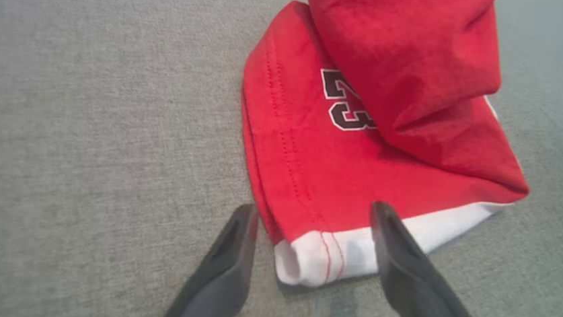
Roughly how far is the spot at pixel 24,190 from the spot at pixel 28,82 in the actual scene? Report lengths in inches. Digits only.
2.2

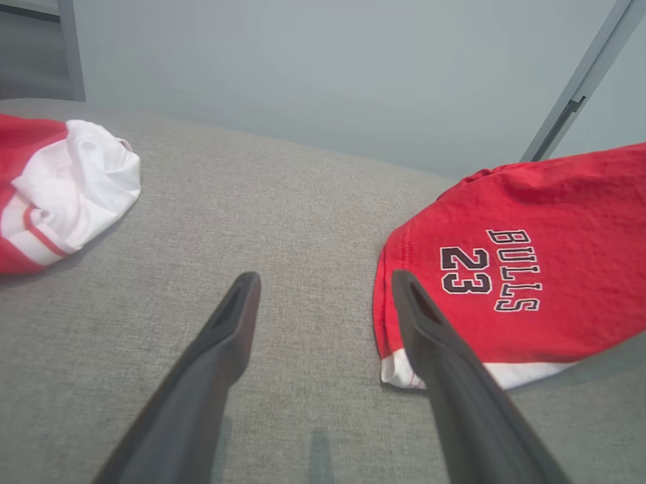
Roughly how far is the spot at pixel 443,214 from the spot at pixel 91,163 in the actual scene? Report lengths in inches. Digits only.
9.6

